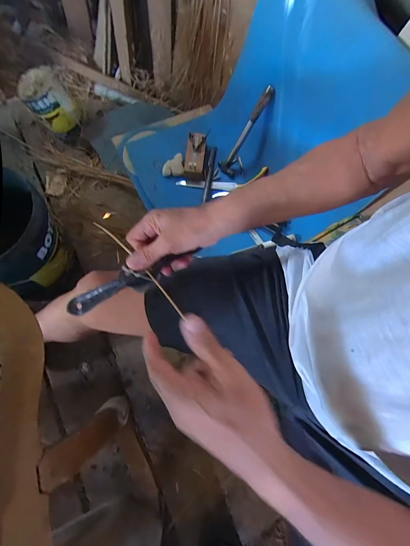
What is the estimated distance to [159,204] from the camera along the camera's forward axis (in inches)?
29.86

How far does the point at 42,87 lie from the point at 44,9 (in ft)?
4.046

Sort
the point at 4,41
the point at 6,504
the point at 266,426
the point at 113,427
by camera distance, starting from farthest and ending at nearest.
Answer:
the point at 4,41 → the point at 113,427 → the point at 6,504 → the point at 266,426

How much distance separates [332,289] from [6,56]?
2024mm

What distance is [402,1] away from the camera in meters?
0.525

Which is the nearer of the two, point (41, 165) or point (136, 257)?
point (136, 257)

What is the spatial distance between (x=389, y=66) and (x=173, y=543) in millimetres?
1250

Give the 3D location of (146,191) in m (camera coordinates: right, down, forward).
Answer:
(-0.172, -0.241, 0.762)

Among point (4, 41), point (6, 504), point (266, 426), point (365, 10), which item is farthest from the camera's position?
point (4, 41)

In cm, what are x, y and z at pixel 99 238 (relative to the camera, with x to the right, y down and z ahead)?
(-34.8, -11.4, 86.0)

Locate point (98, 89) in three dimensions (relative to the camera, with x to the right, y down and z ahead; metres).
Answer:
(-0.515, -0.886, 1.254)

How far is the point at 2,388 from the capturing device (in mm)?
296

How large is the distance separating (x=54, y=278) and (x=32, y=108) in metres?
0.693

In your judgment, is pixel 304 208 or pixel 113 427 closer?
pixel 304 208

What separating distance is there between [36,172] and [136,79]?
0.603 meters

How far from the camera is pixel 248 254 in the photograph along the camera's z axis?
46.3 centimetres

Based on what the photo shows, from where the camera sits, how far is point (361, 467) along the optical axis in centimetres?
30.9

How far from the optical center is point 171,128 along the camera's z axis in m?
0.806

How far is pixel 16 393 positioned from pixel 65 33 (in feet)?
7.483

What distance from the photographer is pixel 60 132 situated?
1071mm

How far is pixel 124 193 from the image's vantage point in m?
0.930

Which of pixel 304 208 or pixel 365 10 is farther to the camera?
pixel 365 10

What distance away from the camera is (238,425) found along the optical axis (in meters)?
0.199
